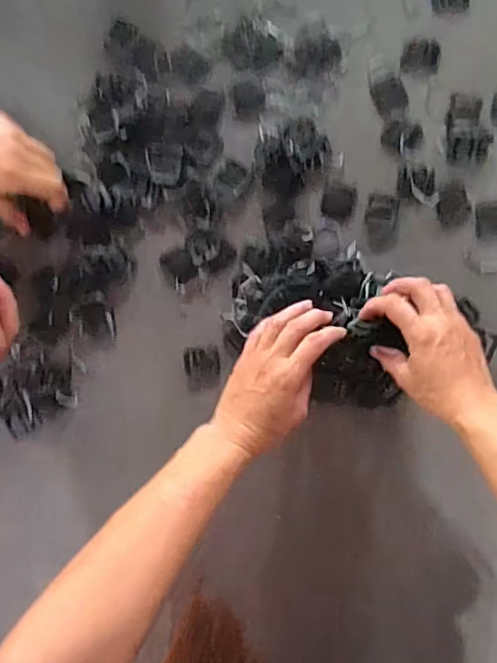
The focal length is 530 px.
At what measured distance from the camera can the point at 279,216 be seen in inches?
20.48

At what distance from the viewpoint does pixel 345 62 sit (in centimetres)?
50.8

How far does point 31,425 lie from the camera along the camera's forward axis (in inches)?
22.22

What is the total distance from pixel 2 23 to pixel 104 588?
54.3cm

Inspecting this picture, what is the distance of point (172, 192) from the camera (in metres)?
0.53

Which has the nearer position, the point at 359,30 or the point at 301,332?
the point at 301,332

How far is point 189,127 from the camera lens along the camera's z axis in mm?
526

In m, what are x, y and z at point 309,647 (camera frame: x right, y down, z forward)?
(0.061, 0.309, 0.522)

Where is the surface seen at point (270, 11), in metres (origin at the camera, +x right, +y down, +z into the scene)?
(0.022, -0.313, 0.514)

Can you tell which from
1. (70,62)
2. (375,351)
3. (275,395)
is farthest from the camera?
(70,62)

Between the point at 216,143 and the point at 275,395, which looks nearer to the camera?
the point at 275,395

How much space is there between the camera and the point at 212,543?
1.704 feet

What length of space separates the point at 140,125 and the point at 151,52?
74 mm

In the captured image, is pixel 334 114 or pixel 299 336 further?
pixel 334 114

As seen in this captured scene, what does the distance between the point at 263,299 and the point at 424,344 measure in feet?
0.54

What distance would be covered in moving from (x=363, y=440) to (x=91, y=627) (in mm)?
313

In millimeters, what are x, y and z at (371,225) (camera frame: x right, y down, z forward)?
(122, -105, 515)

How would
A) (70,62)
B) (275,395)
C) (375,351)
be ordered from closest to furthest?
(275,395), (375,351), (70,62)

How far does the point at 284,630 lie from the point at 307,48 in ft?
1.87

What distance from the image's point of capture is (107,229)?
21.16 inches

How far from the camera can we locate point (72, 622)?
11.79 inches

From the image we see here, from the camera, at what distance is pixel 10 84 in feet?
1.81

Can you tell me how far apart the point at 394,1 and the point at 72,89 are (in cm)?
32.8
